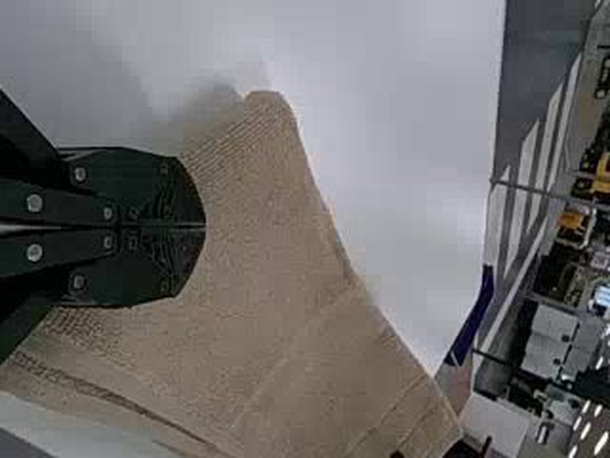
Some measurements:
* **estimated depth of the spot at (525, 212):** 5.1 m
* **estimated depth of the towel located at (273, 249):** 0.3 m
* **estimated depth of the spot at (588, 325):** 7.3 m
